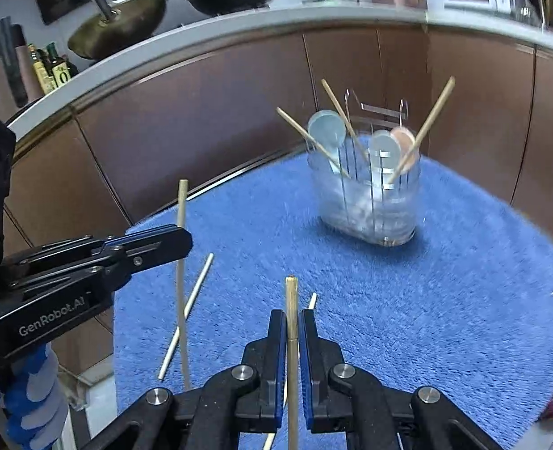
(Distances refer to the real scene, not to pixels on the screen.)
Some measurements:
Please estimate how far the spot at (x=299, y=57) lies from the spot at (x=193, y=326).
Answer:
It comes to 65.7 cm.
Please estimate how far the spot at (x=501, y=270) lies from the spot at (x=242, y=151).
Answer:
It comes to 60.7 cm.
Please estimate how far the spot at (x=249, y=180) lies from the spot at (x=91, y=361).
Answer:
It comes to 79.3 cm.
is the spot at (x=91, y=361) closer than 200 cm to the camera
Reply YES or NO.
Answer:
YES
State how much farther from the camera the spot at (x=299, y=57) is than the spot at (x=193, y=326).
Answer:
30.9 cm farther.
